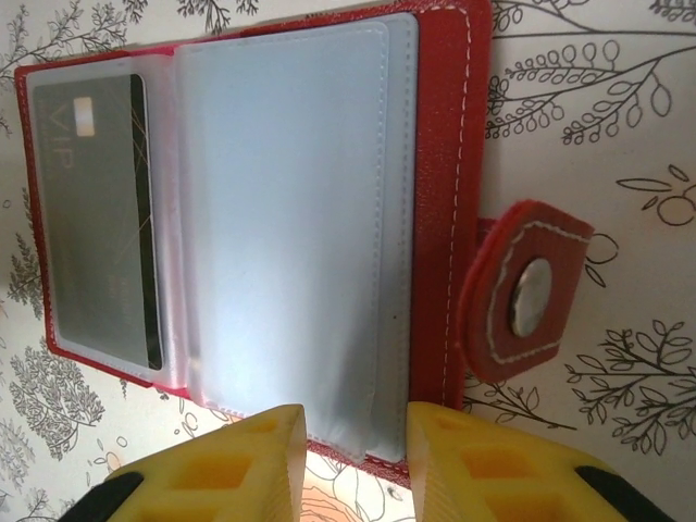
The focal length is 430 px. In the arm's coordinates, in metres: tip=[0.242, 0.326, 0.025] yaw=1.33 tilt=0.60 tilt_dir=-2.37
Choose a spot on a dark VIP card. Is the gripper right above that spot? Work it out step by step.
Dark VIP card: at (90, 124)
Going straight down, the gripper lands at: (374, 405)
Gap right in the image ≈ -0.094 m
Gap up in the image ≈ 0.074 m
Image right, in the arm's axes = (cos(yaw), sin(yaw)) = (cos(1.33), sin(1.33)) = (0.238, 0.971)
Image up, in the arm's axes = (-sin(yaw), cos(yaw)) = (-0.971, 0.238)
Move = gap right × image right + gap up × image up = -0.094 × (0.238, 0.971) + 0.074 × (-0.971, 0.238) = (-0.094, -0.074) m
New position = tip + move = (0.242, 0.326) + (-0.094, -0.074) = (0.148, 0.252) m
Distance to move = √((-0.094)² + (-0.074)²) = 0.120 m
Lined up (within 0.02 m)? 0.120 ≥ 0.02, so no
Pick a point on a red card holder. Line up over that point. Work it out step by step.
Red card holder: at (458, 265)
Going straight down, the gripper lands at: (374, 405)
Gap right in the image ≈ 0.019 m
Gap up in the image ≈ 0.035 m
Image right, in the arm's axes = (cos(yaw), sin(yaw)) = (cos(1.33), sin(1.33)) = (0.238, 0.971)
Image up, in the arm's axes = (-sin(yaw), cos(yaw)) = (-0.971, 0.238)
Move = gap right × image right + gap up × image up = 0.019 × (0.238, 0.971) + 0.035 × (-0.971, 0.238) = (-0.029, 0.027) m
New position = tip + move = (0.242, 0.326) + (-0.029, 0.027) = (0.213, 0.353) m
Distance to move = √((-0.029)² + 0.027²) = 0.040 m
Lined up to begin with (within 0.02 m)? 0.040 ≥ 0.02, so no
